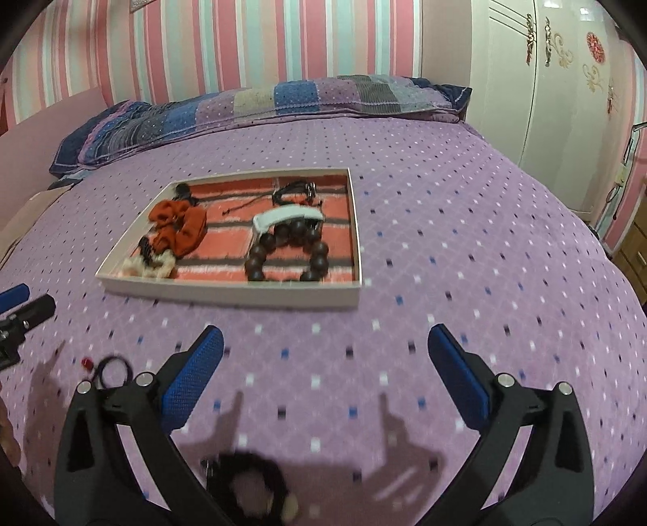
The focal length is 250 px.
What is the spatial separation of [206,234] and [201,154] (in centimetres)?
43.7

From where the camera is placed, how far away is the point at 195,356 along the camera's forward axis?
81 millimetres

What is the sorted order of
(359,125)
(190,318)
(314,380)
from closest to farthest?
(314,380) < (190,318) < (359,125)

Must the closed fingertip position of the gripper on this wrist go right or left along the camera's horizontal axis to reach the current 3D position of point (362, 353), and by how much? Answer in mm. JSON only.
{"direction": "right", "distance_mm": 32}

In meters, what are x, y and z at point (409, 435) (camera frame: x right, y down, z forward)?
(0.061, 0.125, 0.136)

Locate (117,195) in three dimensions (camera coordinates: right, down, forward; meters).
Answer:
(-0.535, -0.162, 0.470)

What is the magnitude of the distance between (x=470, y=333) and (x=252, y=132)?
2.686 ft

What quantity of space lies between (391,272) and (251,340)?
0.511 ft

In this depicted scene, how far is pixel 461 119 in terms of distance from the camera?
83.6cm

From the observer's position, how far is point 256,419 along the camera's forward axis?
0.499 ft

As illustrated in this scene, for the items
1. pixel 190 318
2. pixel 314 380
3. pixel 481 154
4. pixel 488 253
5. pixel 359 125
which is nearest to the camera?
pixel 314 380

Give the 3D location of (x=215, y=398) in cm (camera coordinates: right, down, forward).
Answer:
(-8.5, 11.2, 16.3)

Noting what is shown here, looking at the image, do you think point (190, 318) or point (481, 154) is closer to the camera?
point (190, 318)

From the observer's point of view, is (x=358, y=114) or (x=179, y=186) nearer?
(x=179, y=186)

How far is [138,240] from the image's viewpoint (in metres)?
0.31

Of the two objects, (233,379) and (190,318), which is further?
(190,318)

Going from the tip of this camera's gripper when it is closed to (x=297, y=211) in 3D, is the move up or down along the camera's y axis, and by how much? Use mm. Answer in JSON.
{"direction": "up", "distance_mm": 89}

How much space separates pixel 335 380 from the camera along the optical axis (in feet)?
0.58

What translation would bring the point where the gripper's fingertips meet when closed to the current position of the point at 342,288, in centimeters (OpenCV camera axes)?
(1.5, -1.1, 7.5)

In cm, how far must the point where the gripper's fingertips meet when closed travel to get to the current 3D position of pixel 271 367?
8.8

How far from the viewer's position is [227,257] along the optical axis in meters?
0.28

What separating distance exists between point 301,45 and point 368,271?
1.50m

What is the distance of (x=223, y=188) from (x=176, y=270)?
0.19m

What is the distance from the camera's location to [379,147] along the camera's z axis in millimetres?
553

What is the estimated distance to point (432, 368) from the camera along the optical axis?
174mm

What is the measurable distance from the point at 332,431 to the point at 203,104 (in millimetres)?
1104

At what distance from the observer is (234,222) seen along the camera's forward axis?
334mm
